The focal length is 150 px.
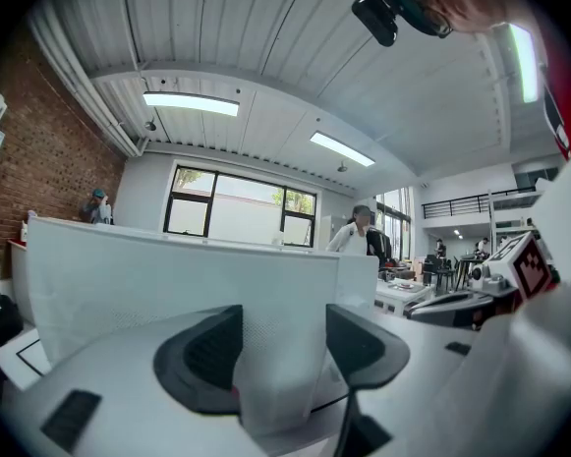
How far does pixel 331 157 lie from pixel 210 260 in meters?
3.211

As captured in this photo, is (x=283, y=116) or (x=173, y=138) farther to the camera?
(x=173, y=138)

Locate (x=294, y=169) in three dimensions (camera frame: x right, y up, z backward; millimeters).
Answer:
(210, 1400, -3389)

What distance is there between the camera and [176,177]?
8.711ft

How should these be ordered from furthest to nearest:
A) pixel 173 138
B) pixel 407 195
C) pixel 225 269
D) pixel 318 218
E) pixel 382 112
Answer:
pixel 407 195 → pixel 318 218 → pixel 173 138 → pixel 382 112 → pixel 225 269

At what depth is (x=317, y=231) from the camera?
3764 mm

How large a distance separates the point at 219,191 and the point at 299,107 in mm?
2244

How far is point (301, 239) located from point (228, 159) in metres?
2.497

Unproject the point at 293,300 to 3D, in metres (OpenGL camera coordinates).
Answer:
(0.007, -0.065, -0.125)

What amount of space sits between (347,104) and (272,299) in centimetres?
229.3

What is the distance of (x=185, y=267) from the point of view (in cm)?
9.9

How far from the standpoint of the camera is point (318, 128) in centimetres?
204.5

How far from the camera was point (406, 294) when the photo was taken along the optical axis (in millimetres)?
857

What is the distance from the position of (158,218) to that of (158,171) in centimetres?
95.8

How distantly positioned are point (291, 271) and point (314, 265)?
0.026 meters

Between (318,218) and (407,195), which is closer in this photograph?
(318,218)

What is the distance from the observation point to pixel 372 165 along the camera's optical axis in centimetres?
279.9

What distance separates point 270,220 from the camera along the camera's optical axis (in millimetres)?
3441

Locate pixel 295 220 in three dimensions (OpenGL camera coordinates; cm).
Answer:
(24.7, 19.9, -370.8)

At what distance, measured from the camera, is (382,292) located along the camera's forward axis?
940 mm

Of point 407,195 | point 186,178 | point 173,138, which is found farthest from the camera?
point 407,195

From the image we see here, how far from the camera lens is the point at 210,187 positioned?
294.4cm

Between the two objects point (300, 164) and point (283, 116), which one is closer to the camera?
point (283, 116)
